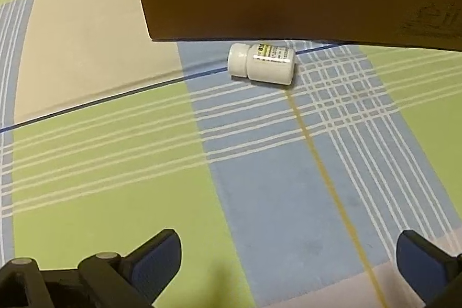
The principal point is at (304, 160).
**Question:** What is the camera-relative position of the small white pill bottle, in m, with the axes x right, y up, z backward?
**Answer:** (-0.014, 0.054, -0.273)

